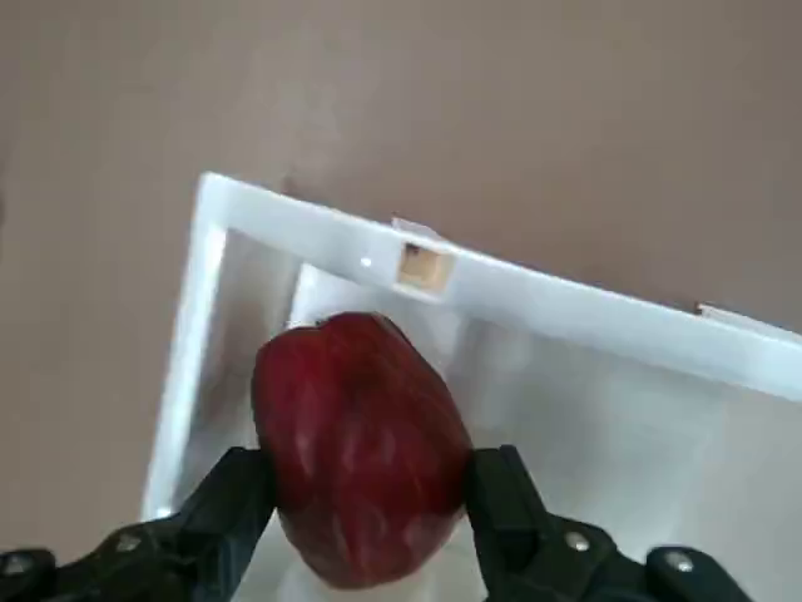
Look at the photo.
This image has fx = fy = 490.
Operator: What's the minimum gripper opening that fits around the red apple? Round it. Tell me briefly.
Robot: About 5 centimeters.
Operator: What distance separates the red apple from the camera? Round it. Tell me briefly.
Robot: 12 centimeters or so.
